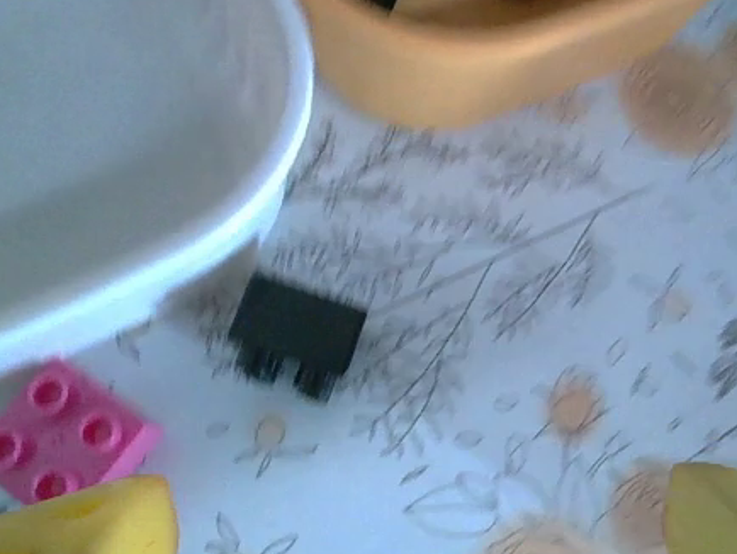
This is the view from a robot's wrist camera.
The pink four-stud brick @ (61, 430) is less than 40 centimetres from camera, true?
Yes

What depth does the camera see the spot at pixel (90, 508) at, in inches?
Approximately 3.3 inches

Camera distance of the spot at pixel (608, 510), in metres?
Approximately 0.189 metres

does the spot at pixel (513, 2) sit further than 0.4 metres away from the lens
No

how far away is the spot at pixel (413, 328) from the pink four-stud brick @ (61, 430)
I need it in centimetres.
Approximately 9.9 centimetres

